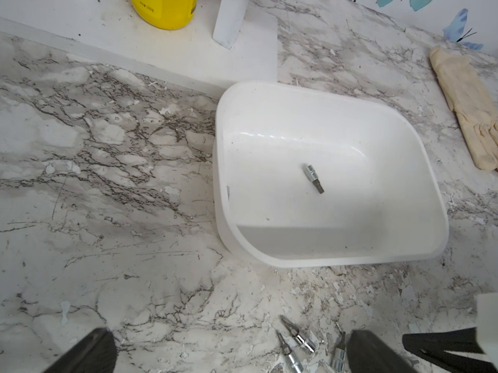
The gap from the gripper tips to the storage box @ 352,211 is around 0.256 meters.
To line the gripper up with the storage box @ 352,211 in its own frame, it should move 0.148 meters to the right and 0.060 meters down.
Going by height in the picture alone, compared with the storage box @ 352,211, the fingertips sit lower.
